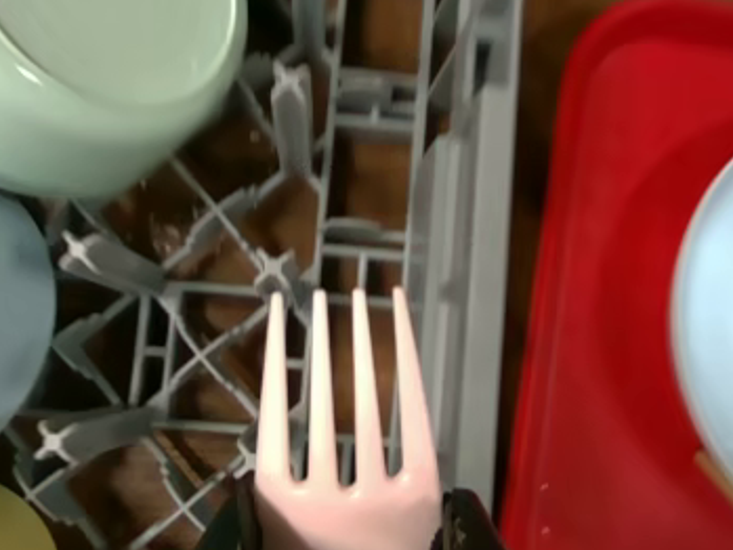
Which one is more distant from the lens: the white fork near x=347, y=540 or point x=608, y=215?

Point x=608, y=215.

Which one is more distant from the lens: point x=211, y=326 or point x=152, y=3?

Point x=211, y=326.

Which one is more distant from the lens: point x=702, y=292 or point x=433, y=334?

Point x=702, y=292.

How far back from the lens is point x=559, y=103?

11.2in.

